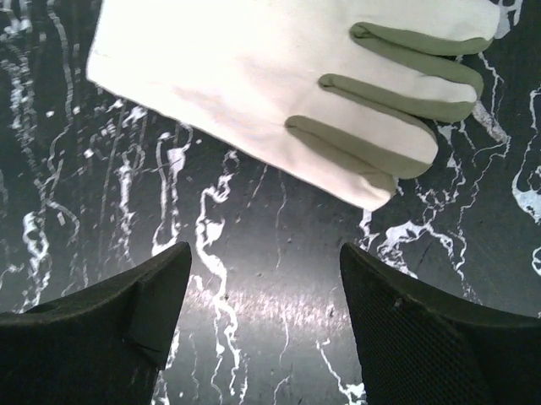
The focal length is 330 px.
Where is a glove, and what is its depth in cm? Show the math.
Pixel: (310, 84)
Edges: (144, 105), (473, 105)
Span in the image = 473 − 144 = 329 px
Actual span ≈ 22.3 cm
Depth = focal length × actual span / span in the image = 330 × 22.3 / 329 = 22.4 cm
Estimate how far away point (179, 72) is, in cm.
23.8
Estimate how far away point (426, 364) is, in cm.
6.9
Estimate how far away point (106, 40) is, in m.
0.244
